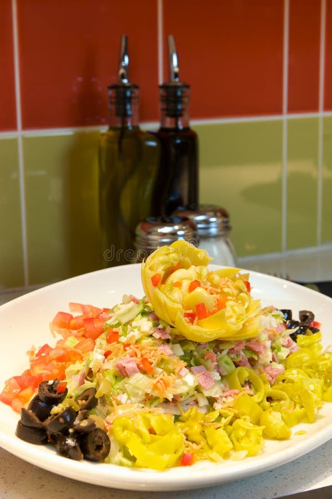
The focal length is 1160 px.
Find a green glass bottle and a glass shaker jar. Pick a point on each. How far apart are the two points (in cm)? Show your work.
Green glass bottle: at (124, 169), depth ~ 134.6 cm
Glass shaker jar: at (162, 234), depth ~ 128.5 cm
Offset in the image plane ~ 8.8 cm
Depth offset = 134.6 - 128.5 = 6.1 cm
Distance = sqrt(offset in the image plane**2 + depth offset**2) = sqrt(8.8**2 + 6.1**2) = 10.7 cm
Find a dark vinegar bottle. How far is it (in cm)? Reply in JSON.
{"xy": [174, 146], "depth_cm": 135.6}
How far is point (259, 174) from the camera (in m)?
1.529
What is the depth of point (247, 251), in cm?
154.3
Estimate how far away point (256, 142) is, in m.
1.513
